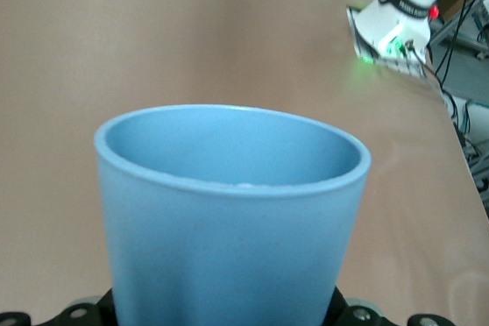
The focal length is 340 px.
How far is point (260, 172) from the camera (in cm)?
13.9
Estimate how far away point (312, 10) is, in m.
0.885
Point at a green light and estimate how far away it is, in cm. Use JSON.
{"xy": [393, 43], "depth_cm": 88.8}
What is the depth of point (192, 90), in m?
0.613
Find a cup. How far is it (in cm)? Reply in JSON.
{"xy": [230, 227], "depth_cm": 7.3}
